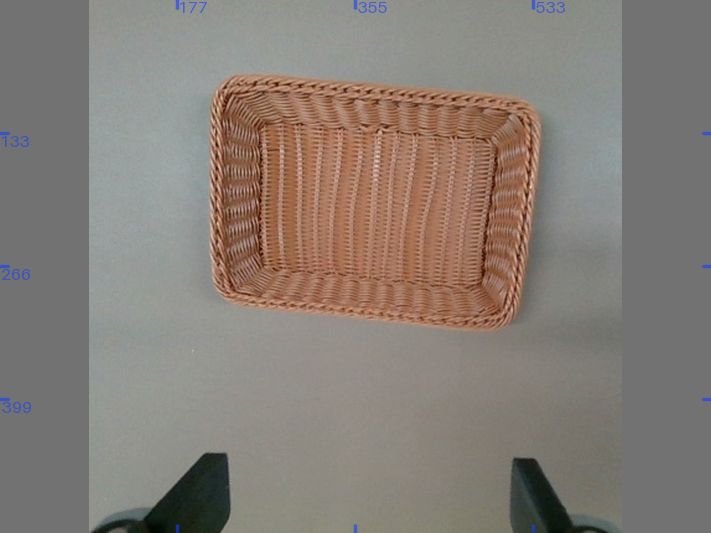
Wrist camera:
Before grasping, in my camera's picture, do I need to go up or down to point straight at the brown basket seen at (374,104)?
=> Up
